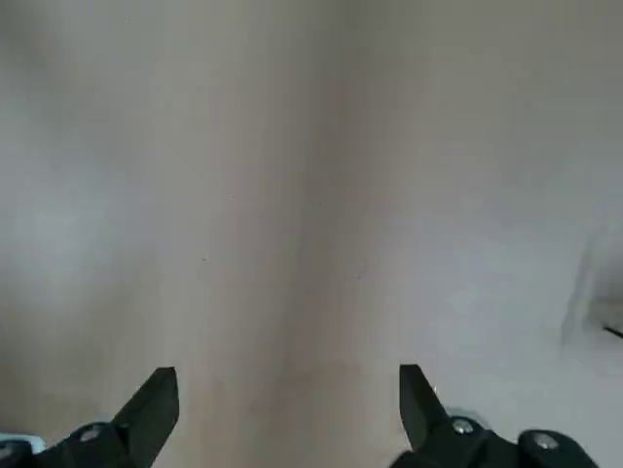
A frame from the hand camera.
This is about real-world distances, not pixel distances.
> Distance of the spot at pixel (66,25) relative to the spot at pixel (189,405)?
It comes to 47.4 centimeters.
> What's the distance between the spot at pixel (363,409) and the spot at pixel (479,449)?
Around 44.4 centimeters.
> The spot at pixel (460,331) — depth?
Maybe 47.9 centimeters.
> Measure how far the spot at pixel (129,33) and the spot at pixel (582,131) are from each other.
Estimated: 53.5 centimeters.
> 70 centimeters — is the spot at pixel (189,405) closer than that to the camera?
yes
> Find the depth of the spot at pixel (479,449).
That's 8.7 centimeters.
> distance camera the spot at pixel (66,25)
Maybe 41.7 centimeters.
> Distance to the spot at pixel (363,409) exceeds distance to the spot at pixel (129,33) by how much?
My estimate is 7.4 centimeters.
